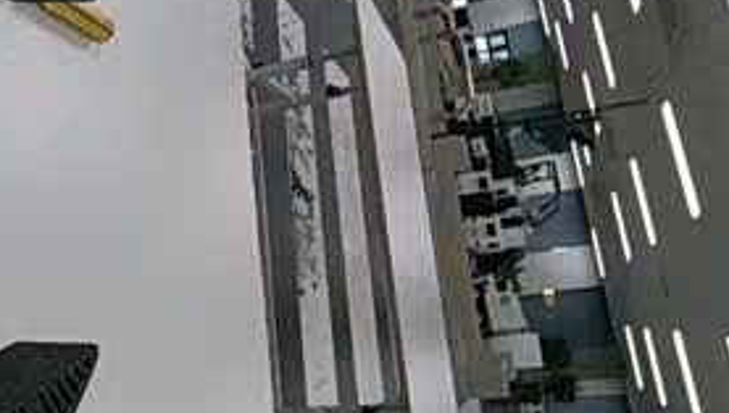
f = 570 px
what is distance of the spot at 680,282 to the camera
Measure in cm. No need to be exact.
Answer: about 739cm
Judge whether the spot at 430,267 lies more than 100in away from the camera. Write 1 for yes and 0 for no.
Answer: 0
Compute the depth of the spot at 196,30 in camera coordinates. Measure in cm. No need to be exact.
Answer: about 55cm
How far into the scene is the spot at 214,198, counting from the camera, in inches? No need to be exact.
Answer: about 21in
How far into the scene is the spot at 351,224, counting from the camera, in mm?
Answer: about 3632mm
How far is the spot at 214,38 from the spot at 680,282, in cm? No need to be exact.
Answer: about 795cm
